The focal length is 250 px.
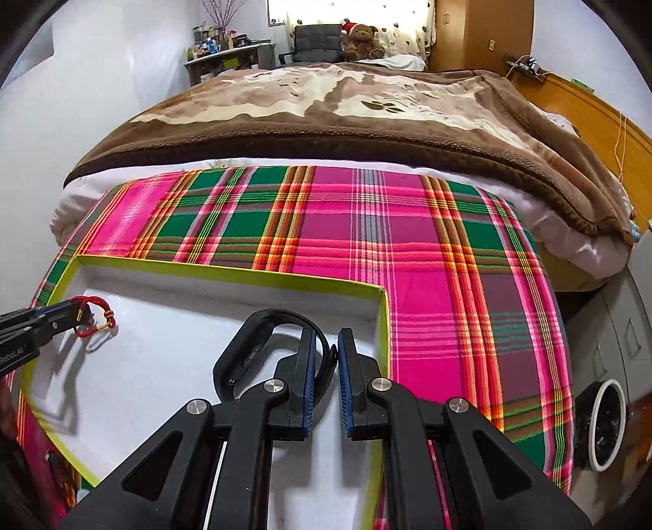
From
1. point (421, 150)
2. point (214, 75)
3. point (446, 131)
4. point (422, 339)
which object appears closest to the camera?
point (422, 339)

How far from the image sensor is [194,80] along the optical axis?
1529 millimetres

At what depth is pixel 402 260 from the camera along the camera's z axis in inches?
6.92

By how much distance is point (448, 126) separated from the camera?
19.28 inches

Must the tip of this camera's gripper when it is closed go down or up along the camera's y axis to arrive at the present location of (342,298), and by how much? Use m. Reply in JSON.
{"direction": "up", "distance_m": 0.023}

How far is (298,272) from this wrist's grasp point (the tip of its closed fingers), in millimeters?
60

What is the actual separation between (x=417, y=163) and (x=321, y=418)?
351 mm

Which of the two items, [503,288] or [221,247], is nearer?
[503,288]

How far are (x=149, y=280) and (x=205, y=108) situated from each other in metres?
0.721

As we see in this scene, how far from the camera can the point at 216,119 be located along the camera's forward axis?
52.4 centimetres

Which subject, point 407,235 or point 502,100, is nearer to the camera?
point 407,235

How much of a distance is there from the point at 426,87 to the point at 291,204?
1.155 metres

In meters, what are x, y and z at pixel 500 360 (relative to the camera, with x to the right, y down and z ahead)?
(0.114, 0.056, 0.125)

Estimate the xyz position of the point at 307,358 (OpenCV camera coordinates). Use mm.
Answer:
(-6, 32, 91)

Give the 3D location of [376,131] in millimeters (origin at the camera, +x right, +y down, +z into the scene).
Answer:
(81, -221, 341)

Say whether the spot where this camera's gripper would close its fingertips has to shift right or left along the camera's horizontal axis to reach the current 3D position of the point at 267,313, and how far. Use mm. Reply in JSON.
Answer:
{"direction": "left", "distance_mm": 32}

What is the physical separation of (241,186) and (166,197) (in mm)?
96

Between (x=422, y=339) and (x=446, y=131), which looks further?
(x=446, y=131)

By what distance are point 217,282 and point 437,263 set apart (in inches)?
5.93

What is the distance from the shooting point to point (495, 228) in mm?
191

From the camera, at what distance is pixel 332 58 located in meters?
1.499

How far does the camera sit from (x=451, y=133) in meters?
0.449

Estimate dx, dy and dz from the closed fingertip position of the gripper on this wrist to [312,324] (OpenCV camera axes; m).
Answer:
(-0.007, -0.010, 0.000)

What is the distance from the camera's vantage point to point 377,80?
916mm

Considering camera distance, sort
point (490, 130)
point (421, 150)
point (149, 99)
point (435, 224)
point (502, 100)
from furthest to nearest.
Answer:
point (149, 99)
point (502, 100)
point (490, 130)
point (421, 150)
point (435, 224)

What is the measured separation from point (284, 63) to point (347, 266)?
227.2cm

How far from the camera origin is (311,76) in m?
0.856
